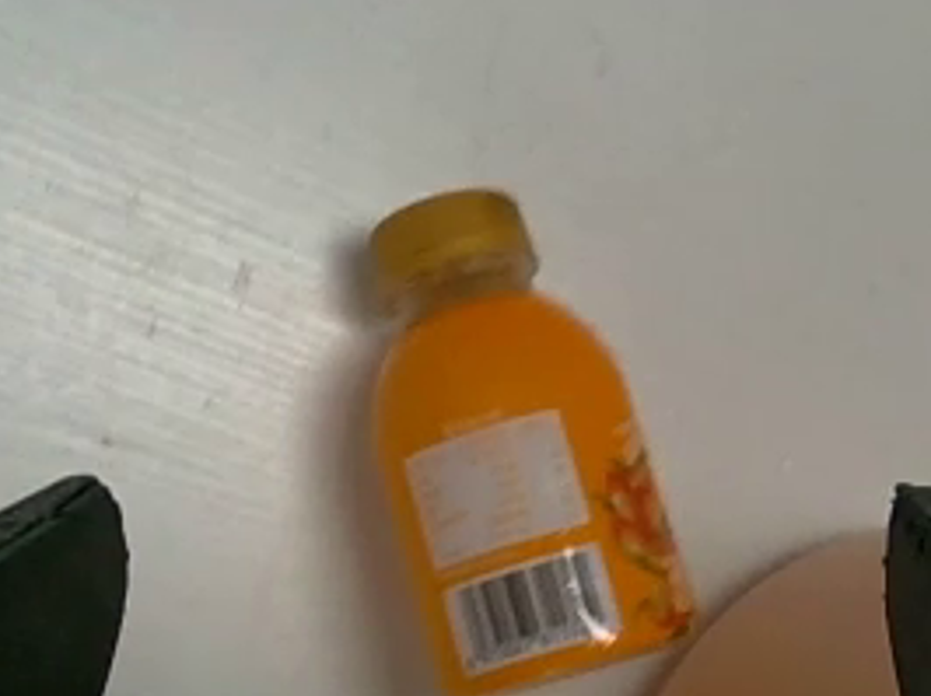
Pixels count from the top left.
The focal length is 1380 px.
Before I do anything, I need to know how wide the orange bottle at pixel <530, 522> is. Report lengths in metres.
approximately 0.059 m
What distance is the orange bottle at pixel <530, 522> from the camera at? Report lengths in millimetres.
approximately 298 mm
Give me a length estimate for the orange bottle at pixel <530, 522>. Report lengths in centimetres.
approximately 11.5 cm
